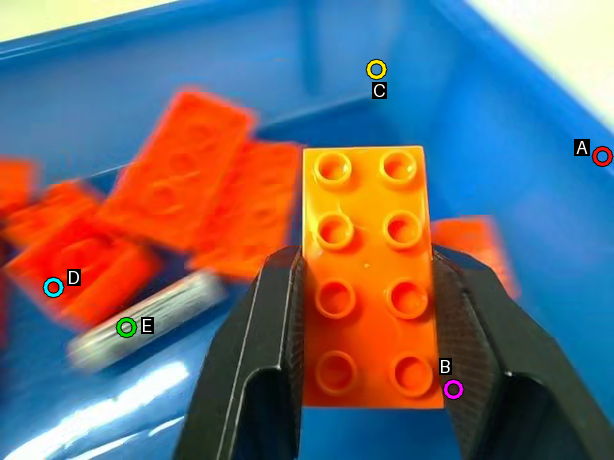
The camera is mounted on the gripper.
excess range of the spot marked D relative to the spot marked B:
0.053 meters
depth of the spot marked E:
0.125 meters
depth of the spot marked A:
0.092 meters
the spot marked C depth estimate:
0.174 meters
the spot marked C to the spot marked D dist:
0.157 meters
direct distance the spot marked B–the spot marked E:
0.102 meters
